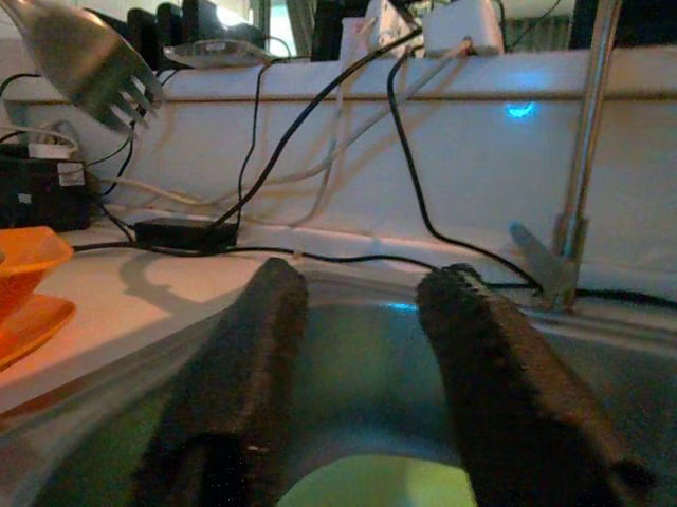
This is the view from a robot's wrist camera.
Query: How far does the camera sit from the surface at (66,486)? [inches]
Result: 7.6
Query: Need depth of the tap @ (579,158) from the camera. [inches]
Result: 14.6
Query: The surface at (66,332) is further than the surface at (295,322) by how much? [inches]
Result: 9.1
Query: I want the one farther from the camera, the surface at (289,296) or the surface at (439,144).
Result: surface at (439,144)
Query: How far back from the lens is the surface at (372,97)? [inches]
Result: 18.1
